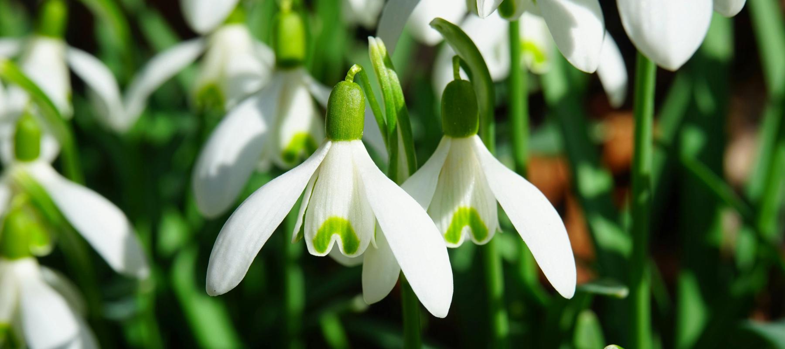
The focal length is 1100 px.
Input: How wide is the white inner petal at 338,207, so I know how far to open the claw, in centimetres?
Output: roughly 0.8 cm
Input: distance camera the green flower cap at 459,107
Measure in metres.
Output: roughly 0.143 m
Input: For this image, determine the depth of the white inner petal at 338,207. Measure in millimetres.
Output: roughly 136 mm
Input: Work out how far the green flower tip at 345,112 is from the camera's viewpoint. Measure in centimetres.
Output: roughly 13.7 cm
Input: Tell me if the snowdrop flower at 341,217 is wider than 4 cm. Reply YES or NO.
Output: NO
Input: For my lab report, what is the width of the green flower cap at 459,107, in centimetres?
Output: roughly 0.5 cm
